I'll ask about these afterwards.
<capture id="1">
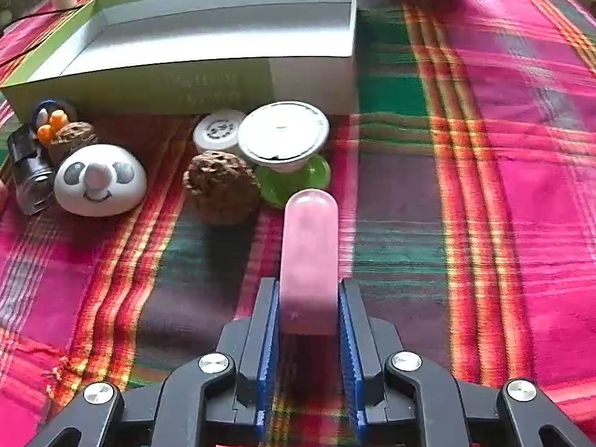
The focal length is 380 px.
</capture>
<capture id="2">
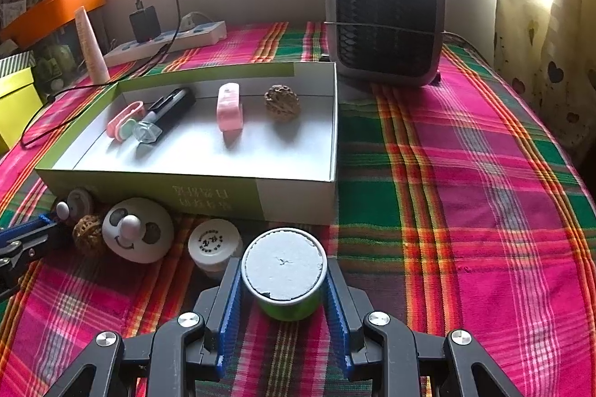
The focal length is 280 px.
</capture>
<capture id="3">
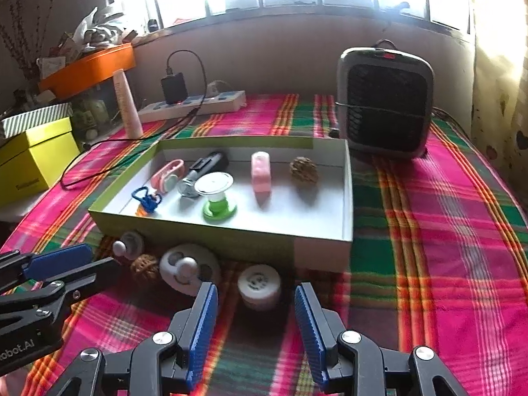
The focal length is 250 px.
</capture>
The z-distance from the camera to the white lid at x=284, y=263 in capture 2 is 10.7 centimeters.
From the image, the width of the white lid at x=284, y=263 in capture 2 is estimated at 3.3 centimeters.
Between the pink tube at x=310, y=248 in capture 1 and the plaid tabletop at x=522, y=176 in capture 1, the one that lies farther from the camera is the plaid tabletop.
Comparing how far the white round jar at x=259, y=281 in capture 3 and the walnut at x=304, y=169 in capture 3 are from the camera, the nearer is the white round jar.
